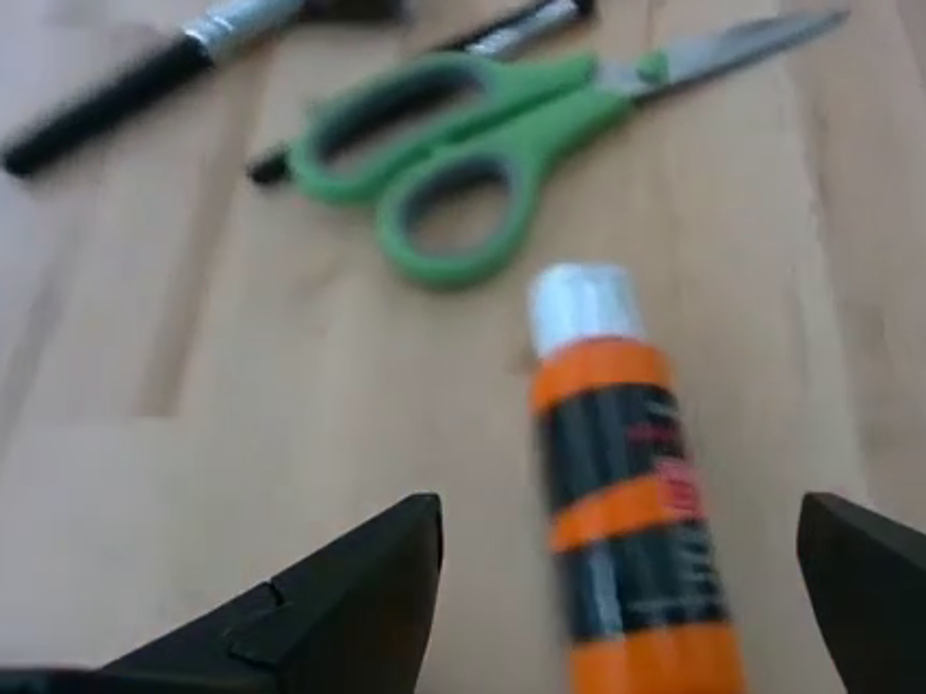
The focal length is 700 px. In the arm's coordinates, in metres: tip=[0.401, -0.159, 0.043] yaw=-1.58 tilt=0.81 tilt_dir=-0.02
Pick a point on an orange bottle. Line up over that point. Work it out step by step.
Orange bottle: pixel (656, 658)
Spot straight below the gripper: (612, 555)
Error right in the picture ≈ 0.007 m
Error up in the picture ≈ -0.018 m
Picture right, in the arm's axes = (cos(yaw), sin(yaw)) = (cos(-1.58), sin(-1.58)) = (-0.009, -1.000)
Picture up, in the arm's axes = (-sin(yaw), cos(yaw)) = (1.000, -0.009)
Move = error right × picture right + error up × picture up = 0.007 × (-0.009, -1.000) + (-0.018) × (1.000, -0.009) = (-0.018, -0.007) m
Goal = tip + move = (0.401, -0.159) + (-0.018, -0.007) = (0.383, -0.166) m
Distance to move = √((-0.018)² + (-0.007)²) = 0.019 m
Lined up before moving (within 0.02 m)? 0.019 < 0.02, so yes
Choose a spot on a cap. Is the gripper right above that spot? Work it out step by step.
Cap: pixel (584, 306)
Spot straight below the gripper: (612, 555)
Error right in the picture ≈ -0.005 m
Error up in the picture ≈ 0.058 m
Picture right, in the arm's axes = (cos(yaw), sin(yaw)) = (cos(-1.58), sin(-1.58)) = (-0.009, -1.000)
Picture up, in the arm's axes = (-sin(yaw), cos(yaw)) = (1.000, -0.009)
Move = error right × picture right + error up × picture up = -0.005 × (-0.009, -1.000) + 0.058 × (1.000, -0.009) = (0.058, 0.004) m
Goal = tip + move = (0.401, -0.159) + (0.058, 0.004) = (0.459, -0.155) m
Distance to move = √(0.058² + 0.004²) = 0.058 m
Lined up (within 0.02 m)? 0.058 ≥ 0.02, so no
